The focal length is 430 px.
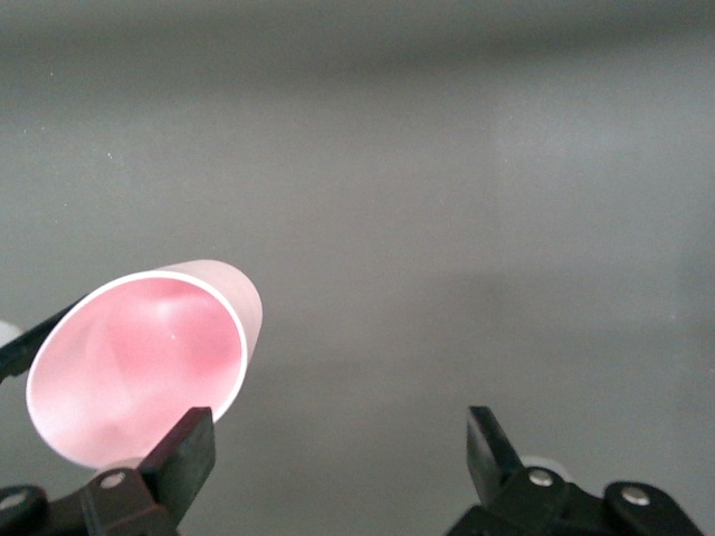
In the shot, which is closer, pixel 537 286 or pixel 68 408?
pixel 68 408

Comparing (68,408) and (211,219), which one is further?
(211,219)

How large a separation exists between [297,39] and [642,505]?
1.642ft

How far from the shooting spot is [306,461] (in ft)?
1.799

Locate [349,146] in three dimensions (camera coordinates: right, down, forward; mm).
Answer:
(-13, -138, 485)

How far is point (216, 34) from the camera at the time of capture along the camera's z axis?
0.472 metres

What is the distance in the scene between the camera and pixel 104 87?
485 mm

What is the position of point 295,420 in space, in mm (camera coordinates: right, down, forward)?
(-81, 189, 540)

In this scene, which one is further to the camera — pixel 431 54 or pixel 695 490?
pixel 695 490

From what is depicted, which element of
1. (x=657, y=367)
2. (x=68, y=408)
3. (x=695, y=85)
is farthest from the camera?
(x=657, y=367)

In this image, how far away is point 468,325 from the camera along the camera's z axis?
20.18 inches

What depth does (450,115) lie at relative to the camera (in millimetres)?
476

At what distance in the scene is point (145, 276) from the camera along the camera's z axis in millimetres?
186

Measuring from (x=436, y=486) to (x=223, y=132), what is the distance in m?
0.502

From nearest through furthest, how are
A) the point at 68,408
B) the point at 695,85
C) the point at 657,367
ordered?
1. the point at 68,408
2. the point at 695,85
3. the point at 657,367

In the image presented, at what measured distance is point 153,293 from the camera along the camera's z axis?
215mm

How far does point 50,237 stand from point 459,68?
51.5 centimetres

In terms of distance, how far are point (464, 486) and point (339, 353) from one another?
0.236 metres

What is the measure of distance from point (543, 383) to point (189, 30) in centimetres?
57.6

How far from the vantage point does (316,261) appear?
507 mm

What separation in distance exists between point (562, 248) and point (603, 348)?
0.133 m

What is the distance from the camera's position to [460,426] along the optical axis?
53.3 centimetres

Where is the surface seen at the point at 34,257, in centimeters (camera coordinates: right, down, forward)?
(-39.6, -1.5, 52.0)
